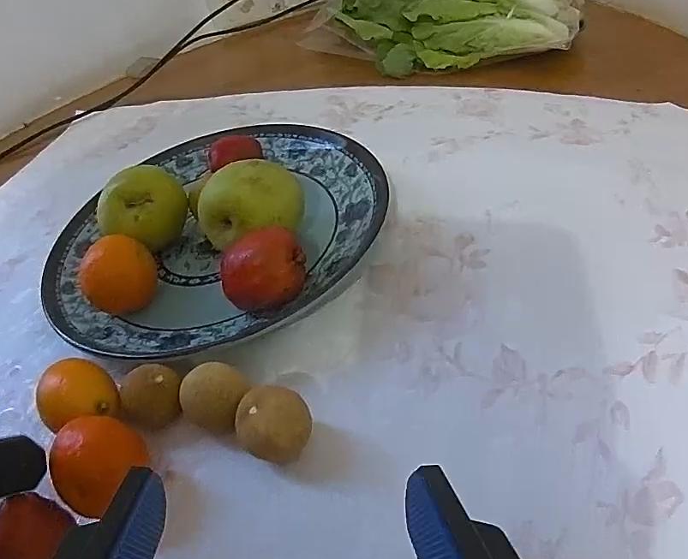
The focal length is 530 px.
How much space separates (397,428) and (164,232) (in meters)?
0.14

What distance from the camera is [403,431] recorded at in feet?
0.55

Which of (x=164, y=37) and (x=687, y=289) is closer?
(x=687, y=289)

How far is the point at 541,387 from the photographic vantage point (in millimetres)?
172

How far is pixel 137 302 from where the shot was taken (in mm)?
213

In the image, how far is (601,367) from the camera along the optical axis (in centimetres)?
17.3

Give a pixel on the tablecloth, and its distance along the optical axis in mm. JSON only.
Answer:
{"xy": [587, 323], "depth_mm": 188}

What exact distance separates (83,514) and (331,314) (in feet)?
0.40

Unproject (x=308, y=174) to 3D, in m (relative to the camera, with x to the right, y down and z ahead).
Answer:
(-0.018, -0.057, 0.279)

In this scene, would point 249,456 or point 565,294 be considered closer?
point 249,456

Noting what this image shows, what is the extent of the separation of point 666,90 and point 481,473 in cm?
35.4

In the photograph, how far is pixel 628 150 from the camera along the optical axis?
0.27 metres

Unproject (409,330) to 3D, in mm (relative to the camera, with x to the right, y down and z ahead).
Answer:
(25, 19, 200)

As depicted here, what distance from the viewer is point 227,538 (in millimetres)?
148

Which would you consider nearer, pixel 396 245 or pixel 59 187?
pixel 396 245

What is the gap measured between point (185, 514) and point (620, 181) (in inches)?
10.04

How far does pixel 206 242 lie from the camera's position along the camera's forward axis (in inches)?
10.00

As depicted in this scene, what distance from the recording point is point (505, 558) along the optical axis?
0.263 feet
